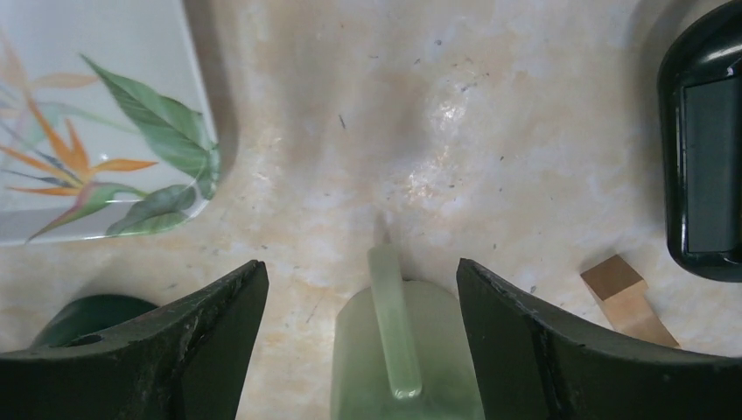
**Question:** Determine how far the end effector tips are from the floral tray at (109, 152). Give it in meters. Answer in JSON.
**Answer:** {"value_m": 0.135}

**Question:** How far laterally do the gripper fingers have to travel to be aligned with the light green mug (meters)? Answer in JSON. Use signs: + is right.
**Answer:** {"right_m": 0.018}

